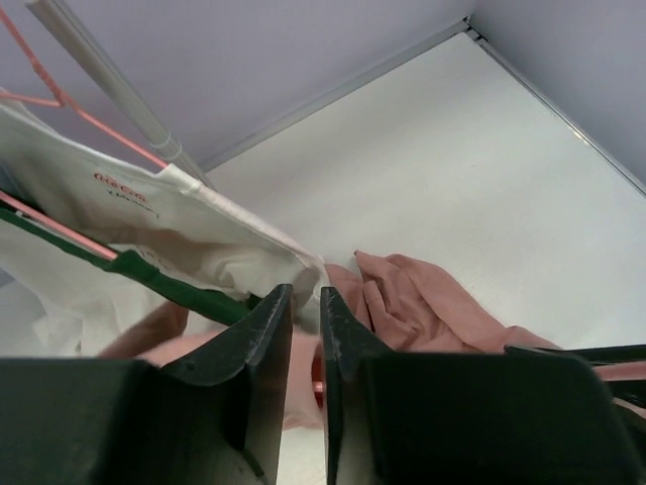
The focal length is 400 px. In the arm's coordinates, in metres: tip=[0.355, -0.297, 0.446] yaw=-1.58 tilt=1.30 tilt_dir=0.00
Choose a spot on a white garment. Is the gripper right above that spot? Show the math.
White garment: at (151, 217)
Where the gripper would land: (326, 387)
Offset right in the image ≈ -0.187 m
Offset up in the image ≈ 0.160 m
Image right, in the arm's axes = (cos(yaw), sin(yaw)) = (cos(-1.58), sin(-1.58)) = (-0.009, -1.000)
Image up, in the arm's axes = (-sin(yaw), cos(yaw)) = (1.000, -0.009)
Move = offset right × image right + offset up × image up = -0.187 × (-0.009, -1.000) + 0.160 × (1.000, -0.009) = (0.162, 0.186) m
Target = tip + move = (0.355, -0.297) + (0.162, 0.186) = (0.517, -0.111) m
Distance to move = √(0.162² + 0.186²) = 0.247 m
Lined up (within 0.02 m)? 0.247 ≥ 0.02, so no
